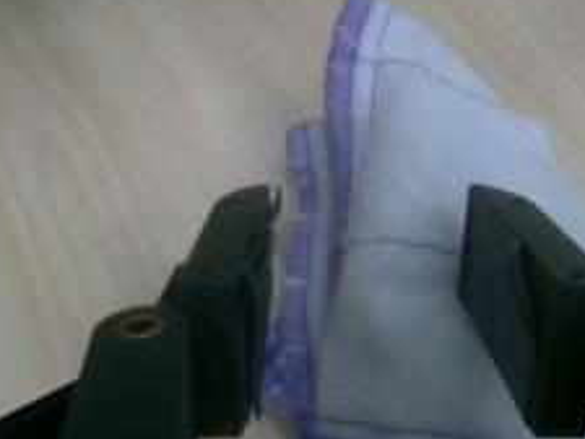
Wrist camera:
camera distance point column 16, row 131 minus point column 300, row 250: 1.3 inches
extra camera distance point column 27, row 240 compared to point column 453, row 323: 2.3 inches
point column 42, row 37 camera range: 7.0 inches
distance from camera to point column 152, row 183: 6.3 inches
point column 490, row 292 range from camera: 3.3 inches
